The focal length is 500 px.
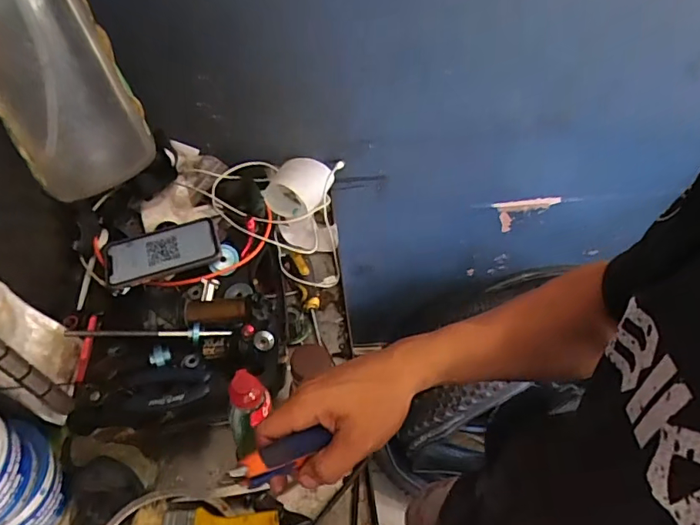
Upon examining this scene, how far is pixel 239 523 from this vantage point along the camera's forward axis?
1.569 ft

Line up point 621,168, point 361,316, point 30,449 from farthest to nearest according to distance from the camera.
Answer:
1. point 361,316
2. point 621,168
3. point 30,449

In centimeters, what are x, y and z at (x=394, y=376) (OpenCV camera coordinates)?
(3.4, 8.8, 38.6)

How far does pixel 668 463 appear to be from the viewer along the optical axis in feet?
0.78

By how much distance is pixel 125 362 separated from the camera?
58.3 centimetres

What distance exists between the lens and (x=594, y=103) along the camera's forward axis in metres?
0.91

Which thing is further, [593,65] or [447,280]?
[447,280]

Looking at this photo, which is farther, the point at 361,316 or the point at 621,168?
the point at 361,316

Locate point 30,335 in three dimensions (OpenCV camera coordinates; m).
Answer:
(-0.351, 0.080, 0.520)

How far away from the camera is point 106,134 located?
0.22m

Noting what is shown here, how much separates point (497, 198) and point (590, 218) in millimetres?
233

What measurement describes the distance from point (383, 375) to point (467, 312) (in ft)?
2.81

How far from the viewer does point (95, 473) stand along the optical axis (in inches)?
18.97

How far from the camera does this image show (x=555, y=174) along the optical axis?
0.98 metres

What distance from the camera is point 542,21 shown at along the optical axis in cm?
73.6

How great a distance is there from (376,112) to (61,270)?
50.5 centimetres

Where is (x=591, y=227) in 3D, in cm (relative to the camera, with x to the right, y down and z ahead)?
(50.7, -7.4, 109.6)

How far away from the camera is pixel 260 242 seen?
0.68m

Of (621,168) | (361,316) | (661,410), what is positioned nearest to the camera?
(661,410)

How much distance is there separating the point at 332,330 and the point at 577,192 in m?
0.63

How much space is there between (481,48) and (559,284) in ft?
1.39

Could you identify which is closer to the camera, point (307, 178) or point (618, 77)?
point (307, 178)

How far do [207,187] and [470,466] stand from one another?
102.3cm
